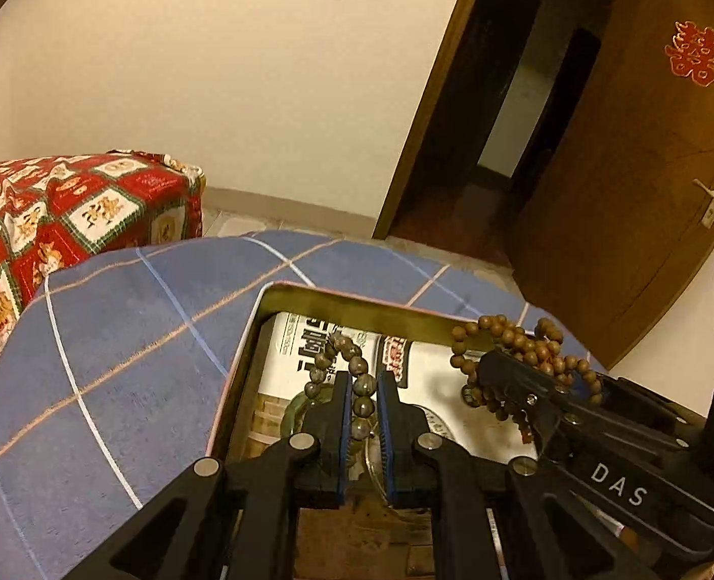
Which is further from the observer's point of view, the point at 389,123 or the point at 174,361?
the point at 389,123

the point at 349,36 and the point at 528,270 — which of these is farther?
the point at 528,270

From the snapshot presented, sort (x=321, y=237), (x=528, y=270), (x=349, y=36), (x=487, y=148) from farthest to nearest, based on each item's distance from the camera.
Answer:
1. (x=487, y=148)
2. (x=528, y=270)
3. (x=349, y=36)
4. (x=321, y=237)

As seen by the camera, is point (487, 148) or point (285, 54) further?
point (487, 148)

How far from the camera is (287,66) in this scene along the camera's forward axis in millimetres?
900

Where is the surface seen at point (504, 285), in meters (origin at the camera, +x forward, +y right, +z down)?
(1.443, 0.740, -0.024)

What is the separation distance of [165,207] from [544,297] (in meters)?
1.47

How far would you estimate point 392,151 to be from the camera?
1.15 m

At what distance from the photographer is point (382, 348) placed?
202 mm

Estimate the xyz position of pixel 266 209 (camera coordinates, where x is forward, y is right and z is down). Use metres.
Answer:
(1.332, -0.409, -0.364)

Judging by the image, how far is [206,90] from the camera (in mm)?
925

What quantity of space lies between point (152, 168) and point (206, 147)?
35.98 inches

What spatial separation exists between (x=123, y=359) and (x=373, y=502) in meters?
0.17

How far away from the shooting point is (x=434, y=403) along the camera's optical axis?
188 mm

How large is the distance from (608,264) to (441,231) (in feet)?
3.06

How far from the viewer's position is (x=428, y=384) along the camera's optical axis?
19.6 cm

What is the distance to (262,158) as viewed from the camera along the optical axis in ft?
3.80

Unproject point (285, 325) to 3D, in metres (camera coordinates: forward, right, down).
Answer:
(0.191, -0.045, 0.022)

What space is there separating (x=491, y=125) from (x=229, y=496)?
310.1cm

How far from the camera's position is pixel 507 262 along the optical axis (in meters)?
1.65

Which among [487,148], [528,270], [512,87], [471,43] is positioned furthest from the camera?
[487,148]

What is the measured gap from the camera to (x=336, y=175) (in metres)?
1.23

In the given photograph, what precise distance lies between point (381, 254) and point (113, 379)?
23.4 cm
